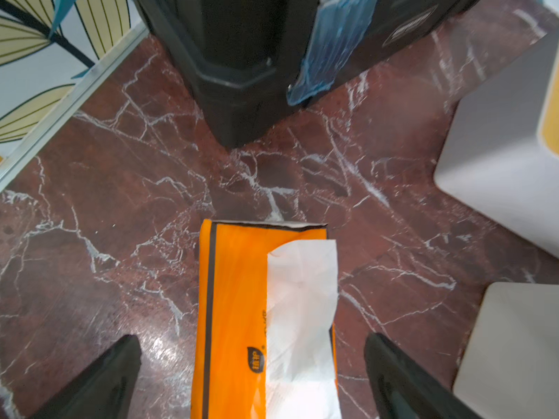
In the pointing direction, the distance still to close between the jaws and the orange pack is 62 mm.
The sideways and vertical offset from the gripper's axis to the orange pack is 9 mm left and 2 mm up.
